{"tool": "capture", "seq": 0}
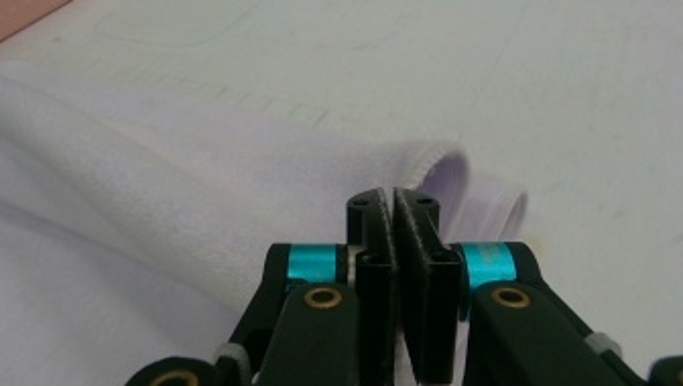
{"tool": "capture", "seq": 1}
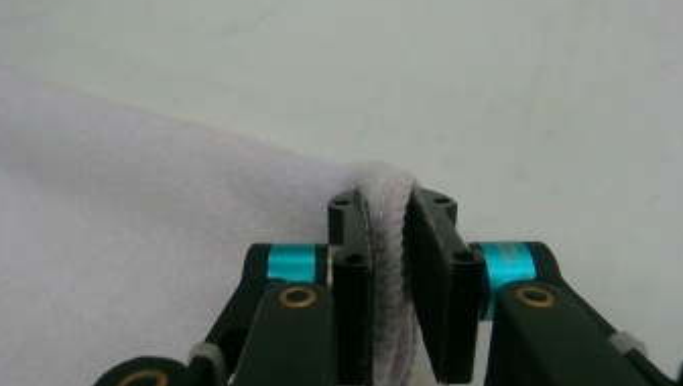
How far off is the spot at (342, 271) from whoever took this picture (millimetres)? Around 74 mm.
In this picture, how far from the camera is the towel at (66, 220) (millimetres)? Around 163 mm.
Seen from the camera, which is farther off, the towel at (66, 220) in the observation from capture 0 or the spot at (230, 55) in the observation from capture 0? The spot at (230, 55) in the observation from capture 0.
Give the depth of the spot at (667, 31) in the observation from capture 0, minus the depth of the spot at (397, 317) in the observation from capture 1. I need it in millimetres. 158 mm.
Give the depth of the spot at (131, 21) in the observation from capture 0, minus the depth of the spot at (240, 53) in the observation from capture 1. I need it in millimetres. 185 mm.
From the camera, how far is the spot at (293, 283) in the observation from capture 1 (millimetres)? Around 72 mm.
